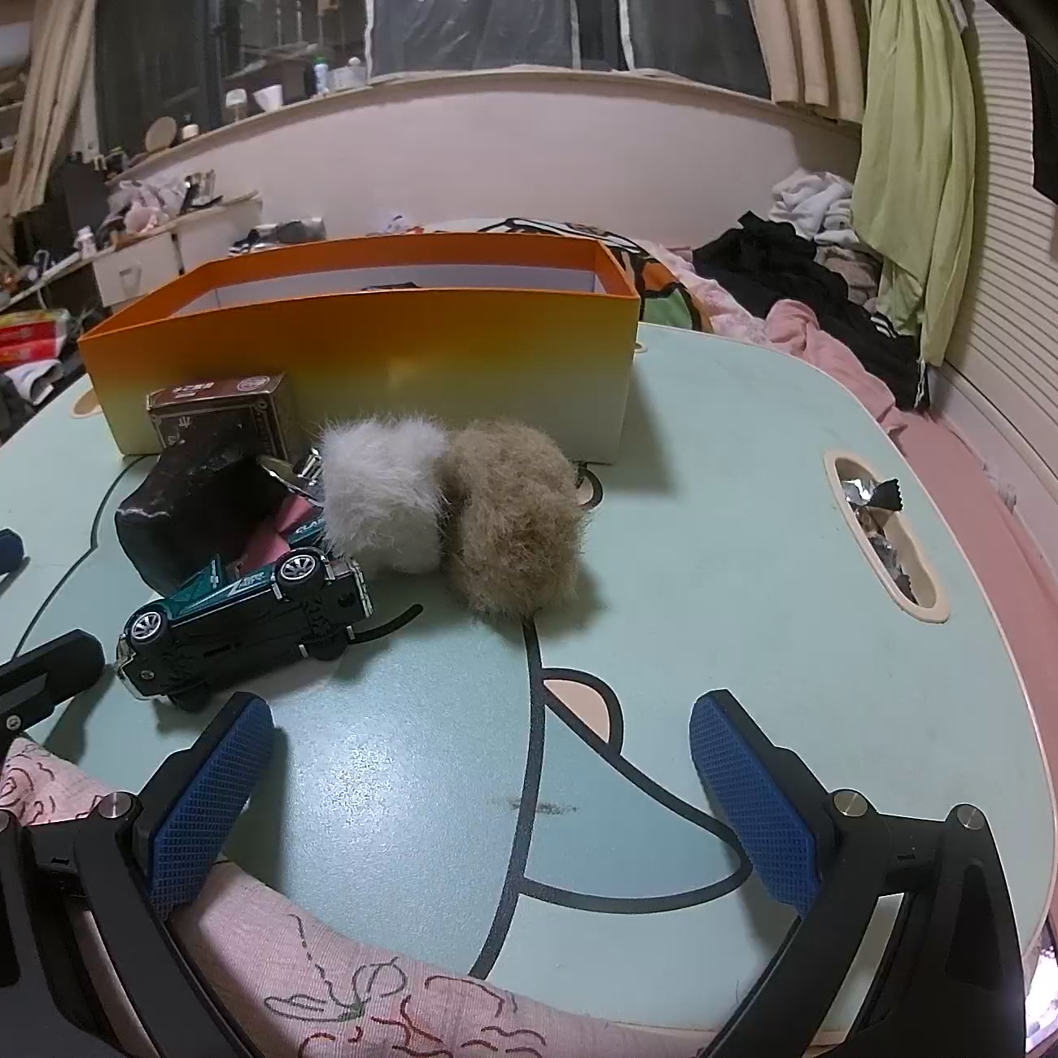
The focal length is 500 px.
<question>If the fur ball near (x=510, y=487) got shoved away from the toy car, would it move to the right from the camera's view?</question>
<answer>yes</answer>
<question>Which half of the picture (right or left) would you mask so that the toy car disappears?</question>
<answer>left</answer>
